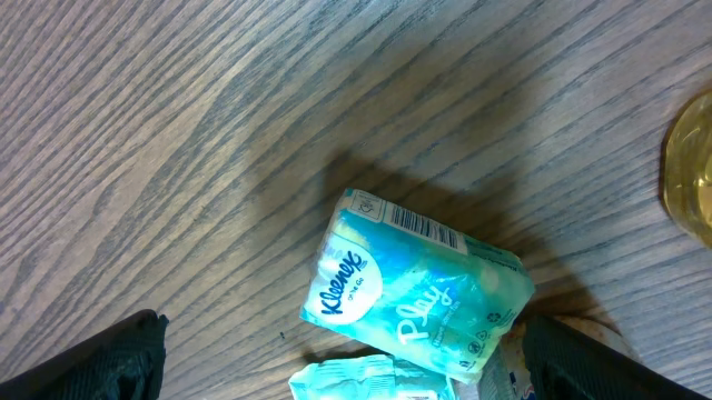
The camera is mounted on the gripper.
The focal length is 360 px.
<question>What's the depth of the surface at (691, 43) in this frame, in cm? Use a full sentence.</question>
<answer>Measured from the camera, the surface at (691, 43) is 11.0 cm away.</answer>
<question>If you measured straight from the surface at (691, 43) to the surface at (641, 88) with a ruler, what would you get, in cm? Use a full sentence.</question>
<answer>The surface at (641, 88) lies at a distance from the surface at (691, 43) of about 1.7 cm.</answer>
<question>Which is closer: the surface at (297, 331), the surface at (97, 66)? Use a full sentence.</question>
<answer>Comparing the surface at (297, 331) with the surface at (97, 66), the nearer to the camera is the surface at (97, 66).</answer>
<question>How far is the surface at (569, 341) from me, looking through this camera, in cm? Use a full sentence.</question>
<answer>The estimated depth of the surface at (569, 341) from the camera is 7.6 cm.</answer>
